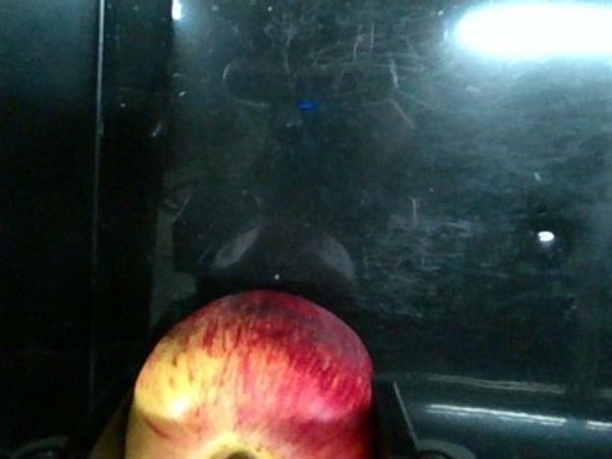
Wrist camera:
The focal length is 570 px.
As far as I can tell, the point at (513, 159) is 18 cm from the camera.
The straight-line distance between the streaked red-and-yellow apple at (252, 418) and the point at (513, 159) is 11 cm.
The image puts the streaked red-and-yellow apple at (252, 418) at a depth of 13 cm.
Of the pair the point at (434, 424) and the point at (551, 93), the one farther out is the point at (434, 424).
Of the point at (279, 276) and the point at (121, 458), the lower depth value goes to the point at (121, 458).
